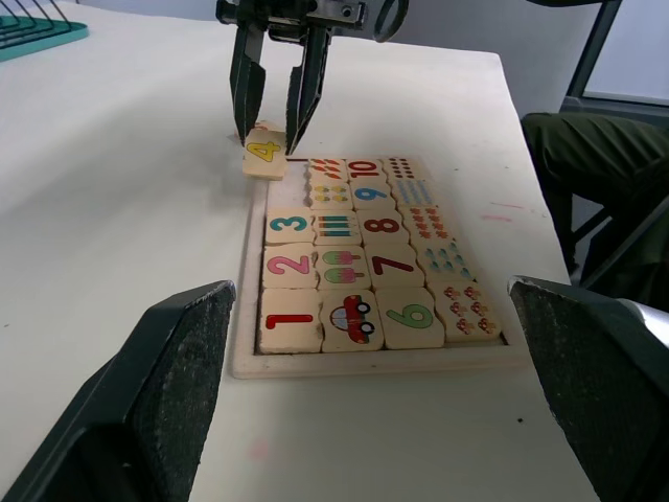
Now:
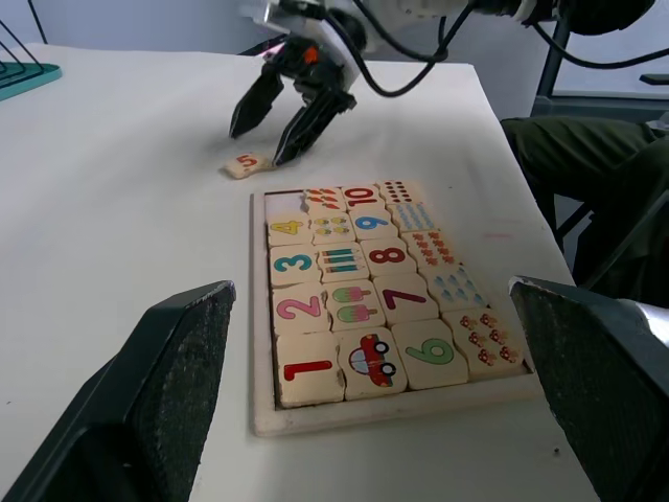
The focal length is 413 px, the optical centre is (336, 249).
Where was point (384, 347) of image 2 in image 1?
[365, 308]
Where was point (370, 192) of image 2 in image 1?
[373, 166]
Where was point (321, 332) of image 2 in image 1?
[307, 288]
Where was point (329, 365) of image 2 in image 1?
[310, 319]
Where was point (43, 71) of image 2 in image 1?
[70, 29]
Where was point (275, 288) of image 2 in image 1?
[268, 245]
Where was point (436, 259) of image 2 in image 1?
[429, 233]
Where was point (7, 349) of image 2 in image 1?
[11, 278]
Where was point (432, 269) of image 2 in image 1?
[424, 241]
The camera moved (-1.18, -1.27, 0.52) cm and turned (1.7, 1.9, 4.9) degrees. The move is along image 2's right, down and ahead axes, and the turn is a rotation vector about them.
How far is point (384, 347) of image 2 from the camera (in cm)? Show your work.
In image 1: (365, 308)
Lens distortion: small
Without the rotation = (365, 308) rotated by (-1.7, -1.9, -4.9) degrees = (357, 318)
Shift in y = 318 - 347 = -29 px
Pixels from centre = 318 - 249 = 69 px
Depth = (focal length * move down - pixels from centre * move ahead) / shift = (413 * (-1.27) - 69 * 0.52) / (-29) = (-524.51 - 35.88) / (-29) = -560.39 / (-29) = 19.3 cm
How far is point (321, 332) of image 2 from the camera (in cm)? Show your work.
In image 1: (307, 288)
Lens distortion: small
Without the rotation = (307, 288) rotated by (-1.7, -1.9, -4.9) degrees = (297, 303)
Shift in y = 303 - 332 = -29 px
Pixels from centre = 303 - 249 = 54 px
Depth = (focal length * move down - pixels from centre * move ahead) / shift = (413 * (-1.27) - 54 * 0.52) / (-29) = (-524.51 - 28.08) / (-29) = -552.59 / (-29) = 19.1 cm
